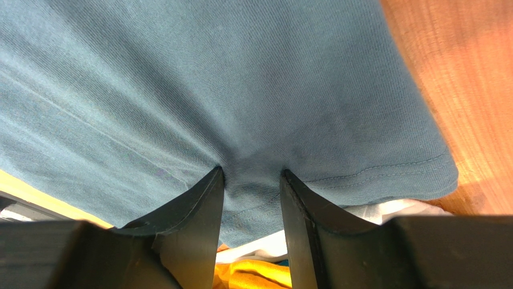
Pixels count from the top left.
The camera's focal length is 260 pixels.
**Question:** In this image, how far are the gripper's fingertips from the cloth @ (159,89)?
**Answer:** 0.07 metres.

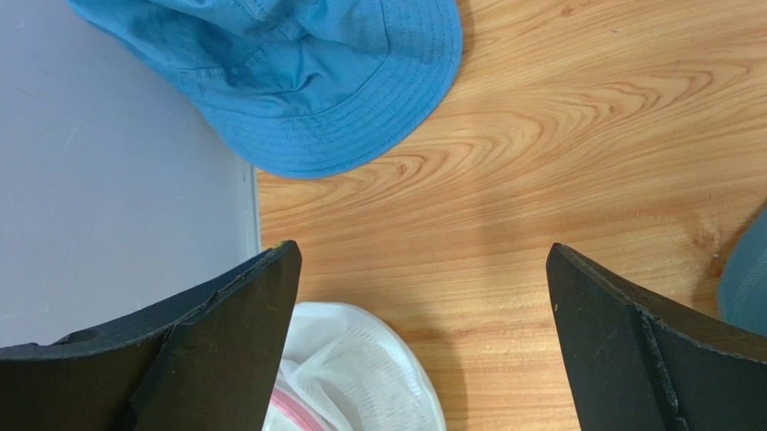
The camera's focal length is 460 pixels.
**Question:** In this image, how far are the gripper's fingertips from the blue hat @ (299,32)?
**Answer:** 0.23 metres.

